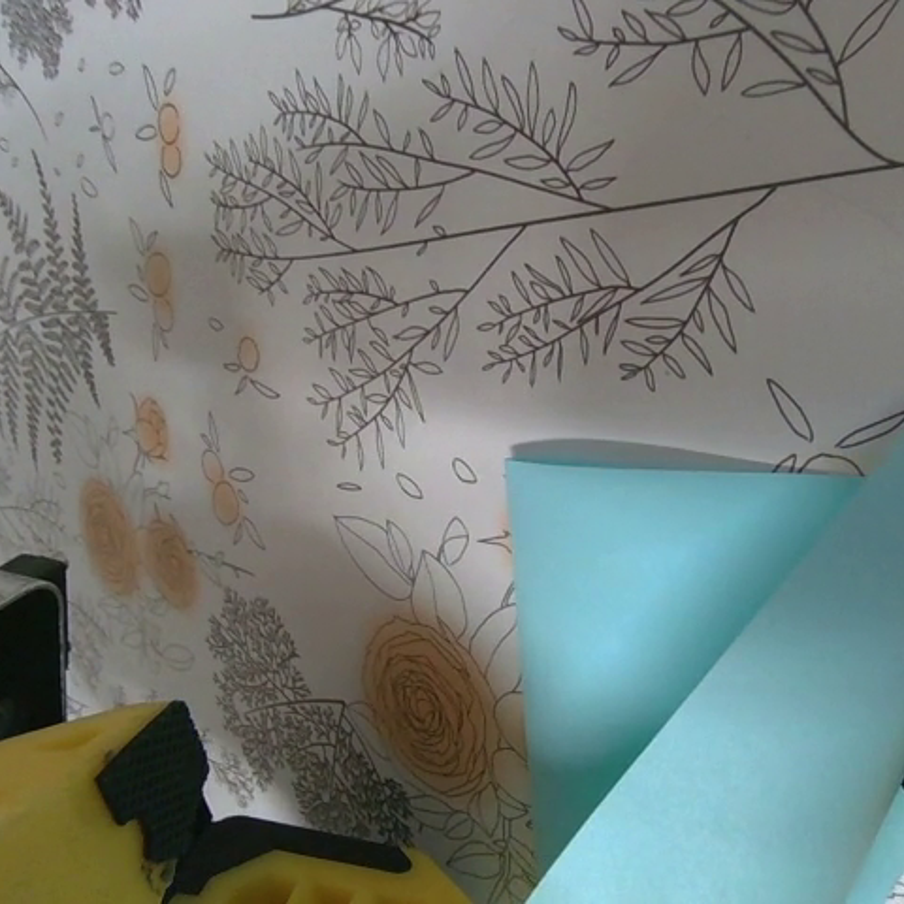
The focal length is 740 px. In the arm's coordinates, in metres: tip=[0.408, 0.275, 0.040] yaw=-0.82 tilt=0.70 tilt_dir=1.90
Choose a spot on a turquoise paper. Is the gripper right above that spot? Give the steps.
Turquoise paper: at (778, 763)
Where the gripper would land: (655, 662)
Error right in the image ≈ 0.023 m
Error up in the image ≈ -0.004 m
Image right, in the arm's axes = (cos(yaw), sin(yaw)) = (cos(-0.82), sin(-0.82)) = (0.682, -0.731)
Image up, in the arm's axes = (-sin(yaw), cos(yaw)) = (0.731, 0.682)
Move = error right · image right + error up · image up = 0.023 · (0.682, -0.731) + (-0.004) · (0.731, 0.682) = (0.013, -0.020) m
Goal = tip + move = (0.408, 0.275) + (0.013, -0.020) = (0.421, 0.255) m
Distance to move = √(0.013² + (-0.020)²) = 0.024 m
Lined up (within 0.02 m)? 0.024 ≥ 0.02, so no
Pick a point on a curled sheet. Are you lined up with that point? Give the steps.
Curled sheet: at (648, 569)
Where the gripper would land: (655, 662)
Error right in the image ≈ 0.000 m
Error up in the image ≈ 0.014 m
Image right, in the arm's axes = (cos(yaw), sin(yaw)) = (cos(-0.82), sin(-0.82)) = (0.682, -0.731)
Image up, in the arm's axes = (-sin(yaw), cos(yaw)) = (0.731, 0.682)
Move = error right · image right + error up · image up = 0.000 · (0.682, -0.731) + 0.014 · (0.731, 0.682) = (0.010, 0.010) m
Goal = tip + move = (0.408, 0.275) + (0.010, 0.010) = (0.418, 0.285) m
Distance to move = √(0.010² + 0.010²) = 0.014 m
Lined up (within 0.02 m)? 0.014 < 0.02, so yes
